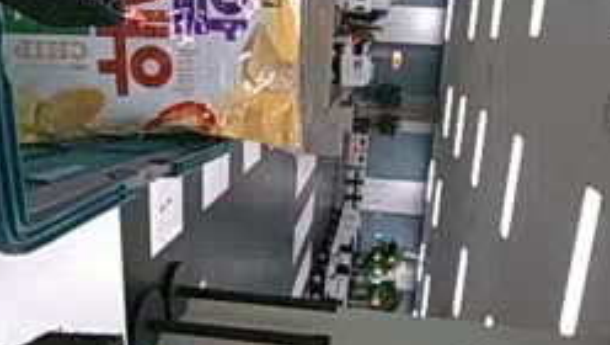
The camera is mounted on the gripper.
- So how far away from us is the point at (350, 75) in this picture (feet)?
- about 30.2 ft
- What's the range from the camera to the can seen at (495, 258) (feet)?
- can not visible
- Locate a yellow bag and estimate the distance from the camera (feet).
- (170, 35), 1.2 ft
